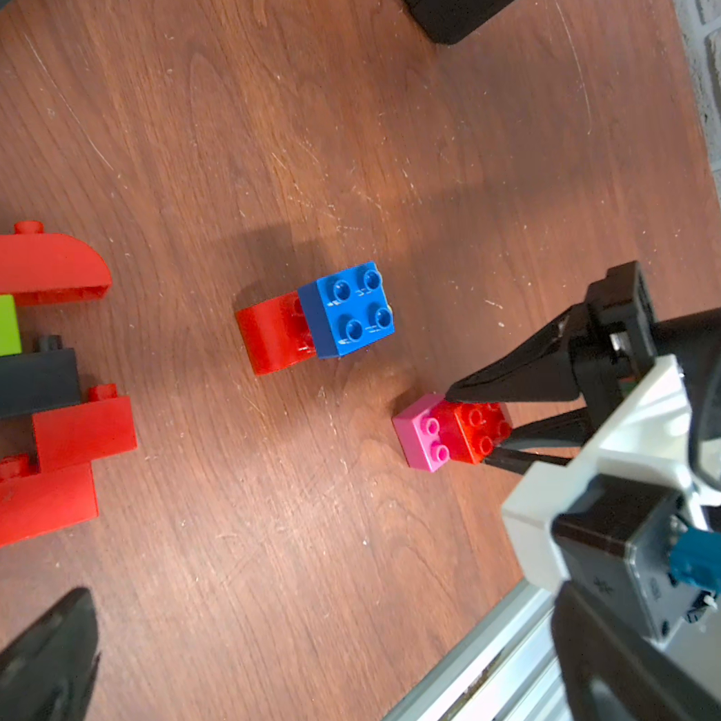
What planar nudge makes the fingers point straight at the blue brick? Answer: 0.7 cm to the right, 0.9 cm up.
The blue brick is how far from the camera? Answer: About 19.6 cm.
